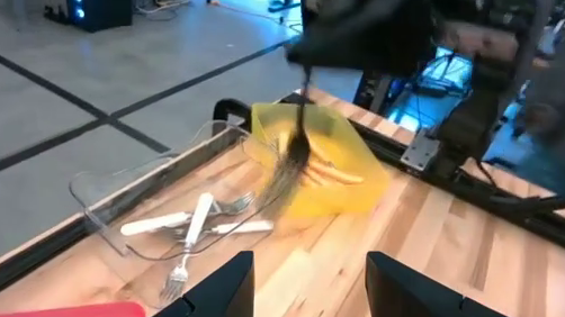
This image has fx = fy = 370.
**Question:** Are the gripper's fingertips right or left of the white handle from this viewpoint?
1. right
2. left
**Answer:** 1.

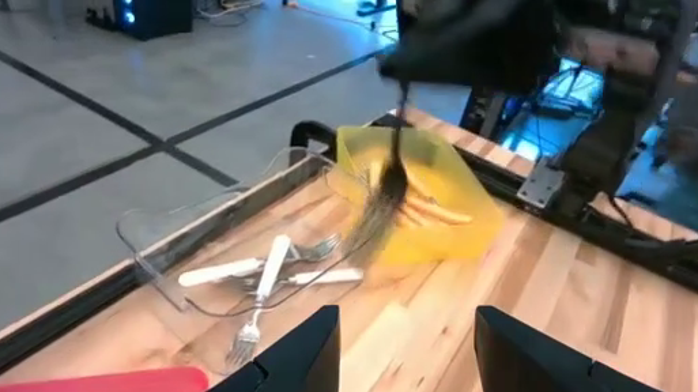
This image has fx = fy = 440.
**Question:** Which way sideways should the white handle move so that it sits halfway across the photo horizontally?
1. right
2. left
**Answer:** 1.

